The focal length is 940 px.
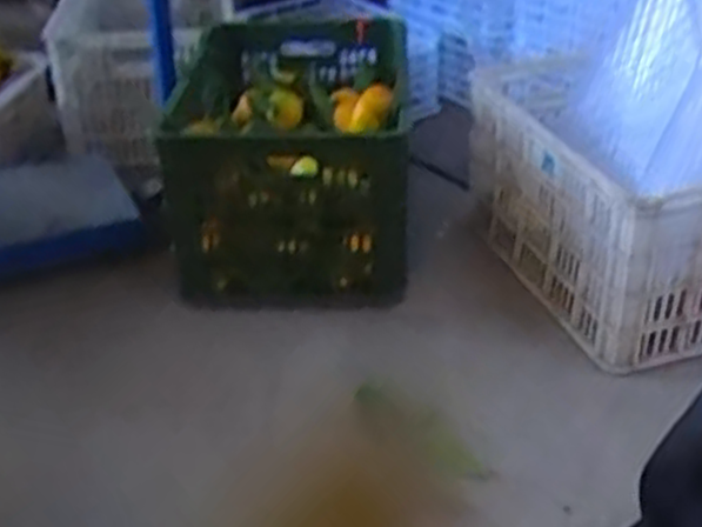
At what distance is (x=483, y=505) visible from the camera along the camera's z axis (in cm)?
108.6

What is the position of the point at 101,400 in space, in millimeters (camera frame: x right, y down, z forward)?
(-314, 173, 1196)

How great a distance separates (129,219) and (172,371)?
0.265m

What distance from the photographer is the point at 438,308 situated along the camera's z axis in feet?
4.365

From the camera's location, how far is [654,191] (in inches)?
42.59

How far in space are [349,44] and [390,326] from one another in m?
0.501

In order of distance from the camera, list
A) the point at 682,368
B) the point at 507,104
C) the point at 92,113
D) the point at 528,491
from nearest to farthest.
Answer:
1. the point at 528,491
2. the point at 682,368
3. the point at 507,104
4. the point at 92,113

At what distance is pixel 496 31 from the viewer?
5.186 ft

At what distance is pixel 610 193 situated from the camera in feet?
3.705

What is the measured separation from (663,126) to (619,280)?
0.212m

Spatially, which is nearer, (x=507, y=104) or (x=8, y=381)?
(x=8, y=381)

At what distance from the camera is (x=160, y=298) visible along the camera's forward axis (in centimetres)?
127.7

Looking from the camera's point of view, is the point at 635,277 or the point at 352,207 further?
the point at 352,207

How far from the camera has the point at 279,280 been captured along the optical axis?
1322 mm

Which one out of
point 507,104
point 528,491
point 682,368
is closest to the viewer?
point 528,491

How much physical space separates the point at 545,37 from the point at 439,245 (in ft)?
1.340

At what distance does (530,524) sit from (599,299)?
315mm

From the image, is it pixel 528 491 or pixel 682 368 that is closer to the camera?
pixel 528 491

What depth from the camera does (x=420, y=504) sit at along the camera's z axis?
3.503 feet

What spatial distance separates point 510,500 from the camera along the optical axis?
1.091 m

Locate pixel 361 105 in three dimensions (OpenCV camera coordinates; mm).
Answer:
(15, -221, 1321)

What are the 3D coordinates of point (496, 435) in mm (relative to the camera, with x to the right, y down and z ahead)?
(178, 210, 1152)

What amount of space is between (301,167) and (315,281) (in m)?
0.180
